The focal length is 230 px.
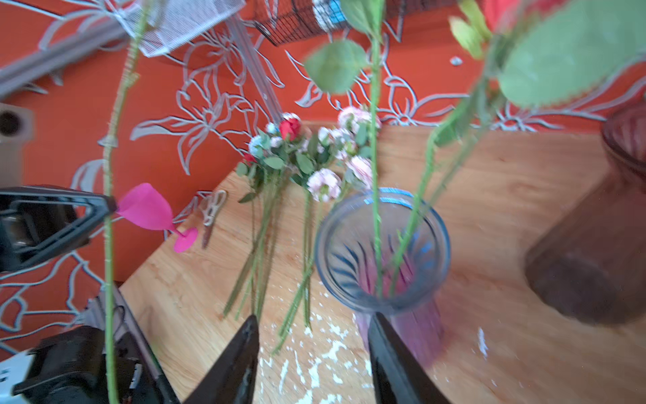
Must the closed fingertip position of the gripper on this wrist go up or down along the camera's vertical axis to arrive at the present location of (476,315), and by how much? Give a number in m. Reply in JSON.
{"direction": "down", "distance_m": 0.098}

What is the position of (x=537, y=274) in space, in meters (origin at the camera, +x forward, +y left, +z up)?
(0.282, -0.278, -0.090)

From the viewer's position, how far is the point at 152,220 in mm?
526

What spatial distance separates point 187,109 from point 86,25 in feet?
0.80

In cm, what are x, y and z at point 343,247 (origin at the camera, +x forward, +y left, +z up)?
(20.9, -2.5, -4.4)

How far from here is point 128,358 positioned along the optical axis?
0.41 metres

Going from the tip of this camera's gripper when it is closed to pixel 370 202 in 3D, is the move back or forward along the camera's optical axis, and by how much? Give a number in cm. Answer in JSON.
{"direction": "forward", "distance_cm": 11.5}

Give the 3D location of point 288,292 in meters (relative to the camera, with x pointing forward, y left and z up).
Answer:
(0.421, 0.052, -0.165)

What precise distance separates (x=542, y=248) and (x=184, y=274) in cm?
66.0

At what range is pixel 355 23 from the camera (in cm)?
16.7

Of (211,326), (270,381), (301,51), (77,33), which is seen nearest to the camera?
(270,381)

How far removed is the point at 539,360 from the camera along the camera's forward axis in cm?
25.8

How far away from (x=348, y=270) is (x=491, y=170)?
405 mm

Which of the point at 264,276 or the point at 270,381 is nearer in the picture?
the point at 270,381

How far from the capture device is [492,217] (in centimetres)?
37.8

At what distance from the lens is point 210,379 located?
6.3cm

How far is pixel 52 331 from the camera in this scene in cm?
55.3

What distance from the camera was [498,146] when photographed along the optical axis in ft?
1.54

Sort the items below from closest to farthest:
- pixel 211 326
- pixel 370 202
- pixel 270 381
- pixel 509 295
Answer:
pixel 370 202 < pixel 509 295 < pixel 270 381 < pixel 211 326

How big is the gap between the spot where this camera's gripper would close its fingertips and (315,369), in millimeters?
296

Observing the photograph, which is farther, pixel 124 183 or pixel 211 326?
pixel 124 183

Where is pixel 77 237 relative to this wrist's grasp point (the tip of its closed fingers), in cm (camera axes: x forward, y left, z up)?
(13.5, 24.4, 1.2)

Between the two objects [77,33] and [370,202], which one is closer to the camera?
[370,202]

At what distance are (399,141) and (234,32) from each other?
0.63 m

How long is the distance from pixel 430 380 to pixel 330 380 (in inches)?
12.32

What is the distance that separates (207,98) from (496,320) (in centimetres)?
84.5

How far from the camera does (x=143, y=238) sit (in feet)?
2.14
